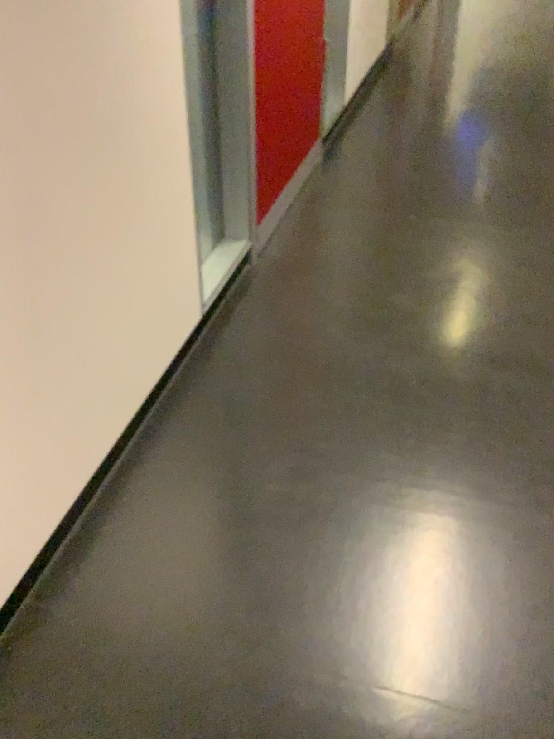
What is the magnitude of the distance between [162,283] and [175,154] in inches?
11.7

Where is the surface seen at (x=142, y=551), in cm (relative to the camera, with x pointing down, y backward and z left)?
(37, -146, 27)

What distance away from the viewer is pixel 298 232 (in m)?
2.67

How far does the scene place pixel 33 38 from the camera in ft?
3.61

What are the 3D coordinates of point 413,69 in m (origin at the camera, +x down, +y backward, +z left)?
(-1.82, -4.43, -0.83)

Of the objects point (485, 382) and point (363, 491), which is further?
point (485, 382)

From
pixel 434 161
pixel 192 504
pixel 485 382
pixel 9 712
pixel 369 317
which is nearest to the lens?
pixel 9 712

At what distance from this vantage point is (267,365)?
1986mm

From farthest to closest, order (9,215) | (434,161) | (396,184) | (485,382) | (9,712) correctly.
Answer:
1. (434,161)
2. (396,184)
3. (485,382)
4. (9,712)
5. (9,215)

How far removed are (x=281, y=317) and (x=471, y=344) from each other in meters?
0.56

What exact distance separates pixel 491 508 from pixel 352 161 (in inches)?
82.3

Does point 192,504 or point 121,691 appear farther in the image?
point 192,504

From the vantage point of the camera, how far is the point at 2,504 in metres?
1.22

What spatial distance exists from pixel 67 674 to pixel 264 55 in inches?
72.7

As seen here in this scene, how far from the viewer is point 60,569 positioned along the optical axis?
142 cm

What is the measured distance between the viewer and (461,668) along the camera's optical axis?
125 cm

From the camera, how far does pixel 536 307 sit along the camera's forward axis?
223 centimetres

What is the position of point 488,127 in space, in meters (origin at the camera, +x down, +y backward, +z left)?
(-1.22, -3.66, -1.07)

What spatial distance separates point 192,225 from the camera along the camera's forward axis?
6.32 feet

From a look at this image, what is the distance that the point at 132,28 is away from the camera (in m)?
1.39

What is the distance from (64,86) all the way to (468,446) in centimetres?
115

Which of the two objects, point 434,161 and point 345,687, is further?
point 434,161

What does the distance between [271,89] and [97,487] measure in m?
1.49
